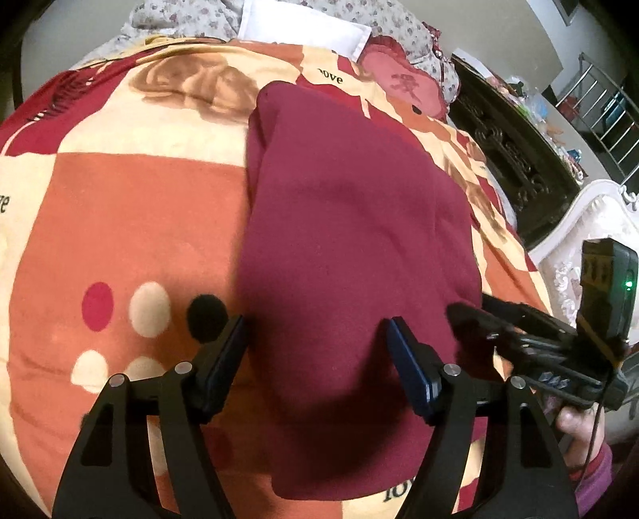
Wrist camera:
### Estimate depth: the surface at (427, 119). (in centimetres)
~50.2cm.

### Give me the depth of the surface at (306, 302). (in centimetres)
~11.5cm.

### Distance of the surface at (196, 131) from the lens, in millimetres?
~167mm.

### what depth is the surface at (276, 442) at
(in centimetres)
~10.4cm.

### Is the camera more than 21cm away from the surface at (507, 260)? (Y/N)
Y.

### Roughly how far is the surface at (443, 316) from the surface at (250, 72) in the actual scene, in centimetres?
~37.1cm.

